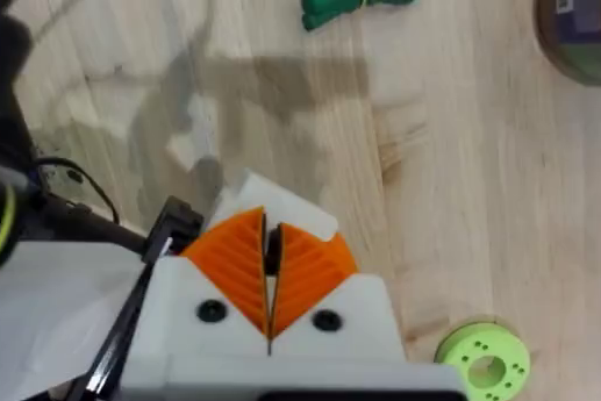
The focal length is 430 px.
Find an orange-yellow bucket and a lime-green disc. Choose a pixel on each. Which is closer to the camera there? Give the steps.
Orange-yellow bucket: pixel (589, 42), depth ≈ 29.9 cm
Lime-green disc: pixel (480, 356), depth ≈ 40.9 cm
Comparison: 29.9 < 40.9
Answer: orange-yellow bucket
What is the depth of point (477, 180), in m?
0.385
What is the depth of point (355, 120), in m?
0.366
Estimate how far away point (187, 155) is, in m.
0.369
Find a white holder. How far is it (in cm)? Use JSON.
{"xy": [270, 194], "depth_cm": 16.7}
